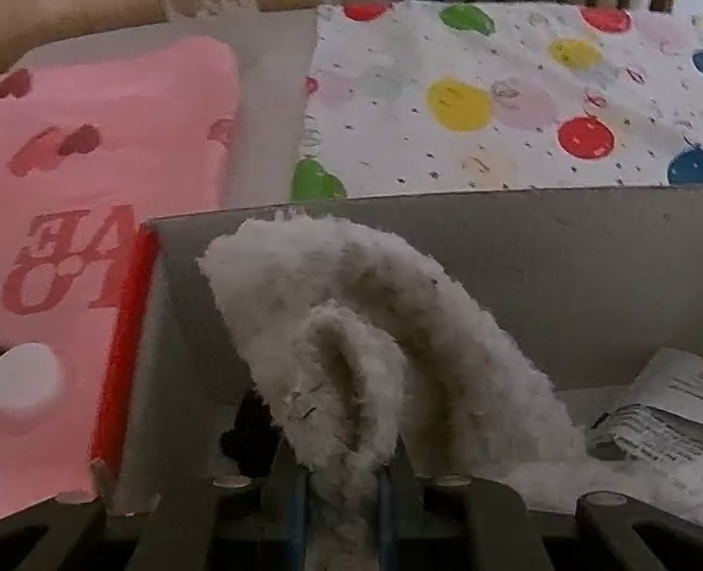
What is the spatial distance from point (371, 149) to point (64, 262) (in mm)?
179

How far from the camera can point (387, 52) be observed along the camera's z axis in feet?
1.521

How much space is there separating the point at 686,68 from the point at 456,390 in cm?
40.7

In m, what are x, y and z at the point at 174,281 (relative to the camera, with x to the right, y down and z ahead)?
(-0.059, -0.001, 0.233)

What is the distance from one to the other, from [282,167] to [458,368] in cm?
25.5

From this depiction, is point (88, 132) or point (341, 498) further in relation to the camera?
point (88, 132)

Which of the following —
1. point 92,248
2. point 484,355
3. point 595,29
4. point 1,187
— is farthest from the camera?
point 595,29

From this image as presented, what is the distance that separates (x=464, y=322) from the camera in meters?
0.158

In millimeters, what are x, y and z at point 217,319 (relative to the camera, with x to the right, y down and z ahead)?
(-47, 12, 251)

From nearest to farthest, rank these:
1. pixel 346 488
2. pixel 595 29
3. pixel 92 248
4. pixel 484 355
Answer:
pixel 346 488 < pixel 484 355 < pixel 92 248 < pixel 595 29

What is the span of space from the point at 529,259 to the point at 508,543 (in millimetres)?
161

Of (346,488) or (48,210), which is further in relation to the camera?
(48,210)

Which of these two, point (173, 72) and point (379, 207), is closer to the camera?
point (379, 207)

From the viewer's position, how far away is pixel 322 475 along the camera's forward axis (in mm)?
123

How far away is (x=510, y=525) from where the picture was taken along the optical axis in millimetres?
90

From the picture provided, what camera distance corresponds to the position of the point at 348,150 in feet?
1.307

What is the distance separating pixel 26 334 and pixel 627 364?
0.269 metres

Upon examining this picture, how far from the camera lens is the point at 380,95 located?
430 mm

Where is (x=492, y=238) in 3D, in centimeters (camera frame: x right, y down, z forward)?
(4.6, -1.5, 22.8)

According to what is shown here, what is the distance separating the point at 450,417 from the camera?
0.160m

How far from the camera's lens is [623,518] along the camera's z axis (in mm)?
86

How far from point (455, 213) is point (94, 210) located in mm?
218

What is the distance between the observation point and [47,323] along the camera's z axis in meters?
0.314
